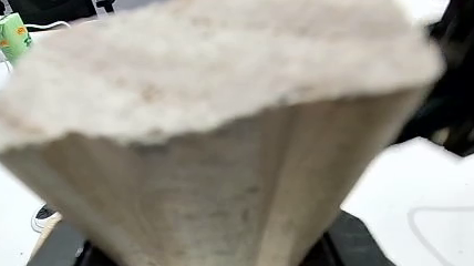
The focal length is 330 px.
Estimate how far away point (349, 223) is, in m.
0.070
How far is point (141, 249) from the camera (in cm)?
6.4
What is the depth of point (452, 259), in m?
0.226
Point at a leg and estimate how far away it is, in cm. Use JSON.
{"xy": [210, 147], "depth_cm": 4.0}
